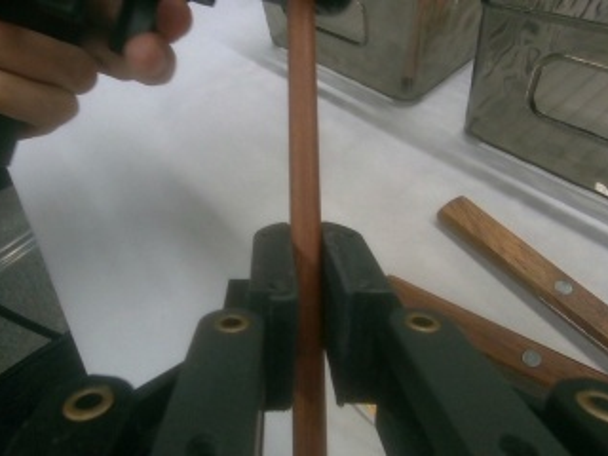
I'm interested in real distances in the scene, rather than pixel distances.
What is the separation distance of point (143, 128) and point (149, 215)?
0.092 meters

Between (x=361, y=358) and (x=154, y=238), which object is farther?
(x=154, y=238)

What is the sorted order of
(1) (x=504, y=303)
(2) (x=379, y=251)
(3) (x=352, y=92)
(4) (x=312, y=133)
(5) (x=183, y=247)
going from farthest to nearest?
(3) (x=352, y=92)
(5) (x=183, y=247)
(2) (x=379, y=251)
(1) (x=504, y=303)
(4) (x=312, y=133)

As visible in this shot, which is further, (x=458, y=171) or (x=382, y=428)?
(x=458, y=171)

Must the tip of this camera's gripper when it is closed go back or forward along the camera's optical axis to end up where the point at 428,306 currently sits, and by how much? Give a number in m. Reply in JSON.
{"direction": "forward", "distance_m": 0.062}

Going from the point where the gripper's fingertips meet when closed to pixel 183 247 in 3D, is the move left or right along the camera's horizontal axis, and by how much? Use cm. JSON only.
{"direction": "left", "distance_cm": 6.7}

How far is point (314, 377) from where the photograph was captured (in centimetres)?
8.6

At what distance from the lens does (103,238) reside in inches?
9.53

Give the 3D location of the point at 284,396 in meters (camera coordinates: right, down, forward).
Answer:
(-0.004, 0.030, 0.073)

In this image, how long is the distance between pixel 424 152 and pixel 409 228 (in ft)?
0.179

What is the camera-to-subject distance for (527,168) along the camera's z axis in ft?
0.736

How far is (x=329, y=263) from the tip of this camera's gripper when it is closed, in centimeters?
2.7

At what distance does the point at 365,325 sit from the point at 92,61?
15.6 cm

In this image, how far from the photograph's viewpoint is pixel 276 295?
71mm

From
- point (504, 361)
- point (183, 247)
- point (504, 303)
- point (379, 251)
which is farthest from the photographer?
point (183, 247)

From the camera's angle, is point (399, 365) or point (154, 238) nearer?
point (399, 365)

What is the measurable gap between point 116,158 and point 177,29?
6.17 inches

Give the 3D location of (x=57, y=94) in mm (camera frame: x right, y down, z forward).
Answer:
(-97, -53, 155)

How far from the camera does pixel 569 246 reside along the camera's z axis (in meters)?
0.195

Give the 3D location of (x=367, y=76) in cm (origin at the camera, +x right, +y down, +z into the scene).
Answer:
(4.1, -10.0, 27.7)

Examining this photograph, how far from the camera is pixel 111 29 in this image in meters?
0.157

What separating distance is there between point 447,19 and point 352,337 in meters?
0.227

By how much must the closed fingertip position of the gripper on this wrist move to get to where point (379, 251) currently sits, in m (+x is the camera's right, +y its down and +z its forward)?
(0.038, 0.005, 0.095)

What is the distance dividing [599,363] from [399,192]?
4.40 inches

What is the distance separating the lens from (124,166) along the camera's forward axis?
0.918 ft

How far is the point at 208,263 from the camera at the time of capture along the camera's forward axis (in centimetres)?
21.9

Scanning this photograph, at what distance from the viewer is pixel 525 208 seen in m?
0.210
